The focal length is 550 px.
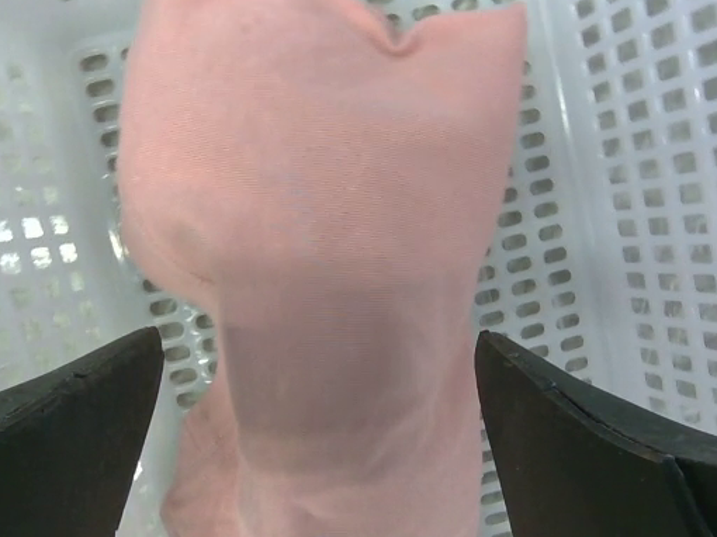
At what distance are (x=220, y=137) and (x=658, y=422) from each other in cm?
12.4

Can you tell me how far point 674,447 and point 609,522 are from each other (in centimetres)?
1.4

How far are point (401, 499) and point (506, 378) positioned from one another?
0.065m

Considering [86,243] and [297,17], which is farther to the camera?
[86,243]

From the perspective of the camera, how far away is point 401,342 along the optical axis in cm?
16.1

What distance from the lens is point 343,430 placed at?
0.161 meters

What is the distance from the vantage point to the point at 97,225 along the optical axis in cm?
21.2

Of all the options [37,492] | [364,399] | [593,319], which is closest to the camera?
[37,492]

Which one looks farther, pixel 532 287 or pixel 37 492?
pixel 532 287

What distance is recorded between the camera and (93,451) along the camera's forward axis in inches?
4.21

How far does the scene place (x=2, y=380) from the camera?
0.149 meters

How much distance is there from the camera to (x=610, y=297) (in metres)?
0.231

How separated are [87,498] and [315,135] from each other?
0.341ft

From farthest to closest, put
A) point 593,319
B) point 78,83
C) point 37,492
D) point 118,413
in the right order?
1. point 593,319
2. point 78,83
3. point 118,413
4. point 37,492

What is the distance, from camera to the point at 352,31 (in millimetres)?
170

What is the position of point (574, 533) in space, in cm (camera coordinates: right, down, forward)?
(3.5, 4.3, 9.0)

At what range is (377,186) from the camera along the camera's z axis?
0.512ft

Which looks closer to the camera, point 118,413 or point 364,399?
point 118,413

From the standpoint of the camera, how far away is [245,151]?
0.153 metres

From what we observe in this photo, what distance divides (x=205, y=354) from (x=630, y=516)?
0.178m

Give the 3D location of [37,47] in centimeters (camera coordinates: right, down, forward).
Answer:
(-11.9, -8.2, 20.0)

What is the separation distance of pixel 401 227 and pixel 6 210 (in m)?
0.123

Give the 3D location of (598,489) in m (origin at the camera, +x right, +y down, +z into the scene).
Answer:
(0.035, 0.033, 0.082)
